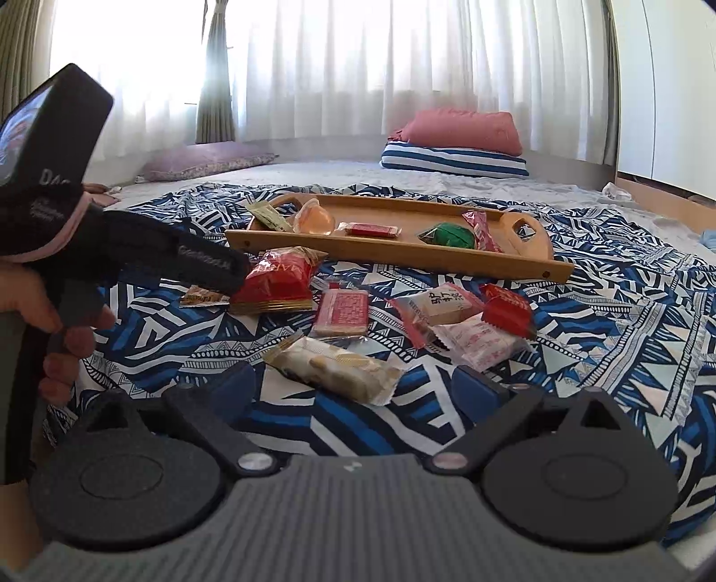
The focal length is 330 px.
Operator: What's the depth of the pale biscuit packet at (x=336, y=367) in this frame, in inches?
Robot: That's 6.5 inches.
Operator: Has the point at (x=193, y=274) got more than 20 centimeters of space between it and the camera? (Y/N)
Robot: N
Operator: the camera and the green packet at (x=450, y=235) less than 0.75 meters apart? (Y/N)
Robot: Y
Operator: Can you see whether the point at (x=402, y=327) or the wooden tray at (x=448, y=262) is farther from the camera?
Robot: The wooden tray at (x=448, y=262) is further.
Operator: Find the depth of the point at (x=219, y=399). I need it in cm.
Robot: 9.0 centimeters from the camera.
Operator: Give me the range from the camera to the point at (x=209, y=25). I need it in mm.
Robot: About 1387 millimeters from the camera.
